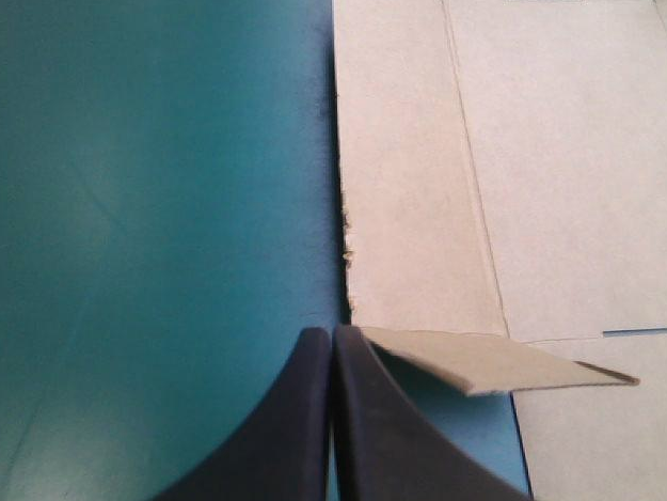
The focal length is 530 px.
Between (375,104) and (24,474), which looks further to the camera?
(375,104)

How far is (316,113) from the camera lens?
36.8cm

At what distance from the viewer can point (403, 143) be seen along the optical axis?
36.1cm

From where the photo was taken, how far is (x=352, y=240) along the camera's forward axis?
328mm

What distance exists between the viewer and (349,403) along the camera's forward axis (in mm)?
86

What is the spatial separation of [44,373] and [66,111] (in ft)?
0.58

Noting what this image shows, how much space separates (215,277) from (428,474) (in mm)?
263

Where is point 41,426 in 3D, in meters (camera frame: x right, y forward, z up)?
(-0.151, 0.278, -0.091)

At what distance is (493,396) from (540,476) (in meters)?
0.04

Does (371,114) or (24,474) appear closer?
(24,474)

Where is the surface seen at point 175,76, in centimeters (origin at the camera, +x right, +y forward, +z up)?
(-11.4, 37.5, 12.5)

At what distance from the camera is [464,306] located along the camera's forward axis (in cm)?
31.6

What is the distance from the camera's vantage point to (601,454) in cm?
28.8

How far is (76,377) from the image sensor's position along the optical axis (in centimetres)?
28.8

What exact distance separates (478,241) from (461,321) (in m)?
0.05

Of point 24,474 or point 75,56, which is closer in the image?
point 24,474

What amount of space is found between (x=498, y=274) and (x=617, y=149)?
13.5cm

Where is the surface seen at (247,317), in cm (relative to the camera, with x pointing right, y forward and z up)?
(-5.0, 30.7, -3.9)

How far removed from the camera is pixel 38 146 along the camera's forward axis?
34.5 cm

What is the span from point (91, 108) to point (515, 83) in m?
0.30

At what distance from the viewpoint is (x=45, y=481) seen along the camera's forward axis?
0.27 metres
